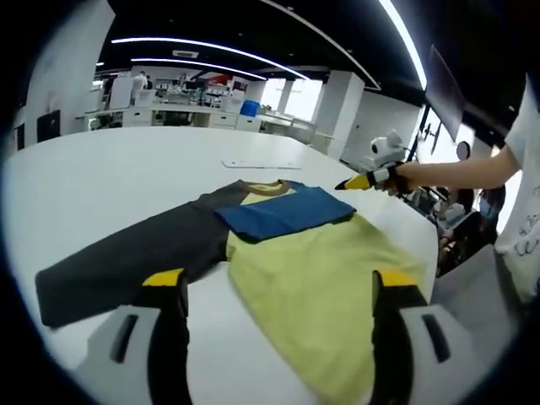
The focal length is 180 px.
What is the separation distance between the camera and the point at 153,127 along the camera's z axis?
2.359 ft

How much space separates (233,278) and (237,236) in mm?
72

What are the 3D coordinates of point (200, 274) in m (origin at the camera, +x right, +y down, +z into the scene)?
(-0.092, 0.091, 0.184)

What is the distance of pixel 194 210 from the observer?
0.28 meters

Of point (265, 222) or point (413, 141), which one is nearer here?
point (265, 222)

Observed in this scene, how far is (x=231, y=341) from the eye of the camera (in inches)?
4.93

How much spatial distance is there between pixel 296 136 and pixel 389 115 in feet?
10.83

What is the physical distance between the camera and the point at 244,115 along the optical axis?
250.1cm

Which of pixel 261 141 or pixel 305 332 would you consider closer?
pixel 305 332

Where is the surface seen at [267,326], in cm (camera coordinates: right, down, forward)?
(-1.1, 13.3, 14.9)

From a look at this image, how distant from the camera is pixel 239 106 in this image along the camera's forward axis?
7.622ft

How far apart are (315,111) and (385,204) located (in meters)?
5.43

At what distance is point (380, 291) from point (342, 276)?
0.18 meters

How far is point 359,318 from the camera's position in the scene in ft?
0.57

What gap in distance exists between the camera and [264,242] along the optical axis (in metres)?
0.26

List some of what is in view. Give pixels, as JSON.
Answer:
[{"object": "counter", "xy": [110, 177]}, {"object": "dark sleeve", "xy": [118, 266]}]

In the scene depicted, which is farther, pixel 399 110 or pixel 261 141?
pixel 399 110

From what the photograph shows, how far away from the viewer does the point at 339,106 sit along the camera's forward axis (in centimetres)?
384.5
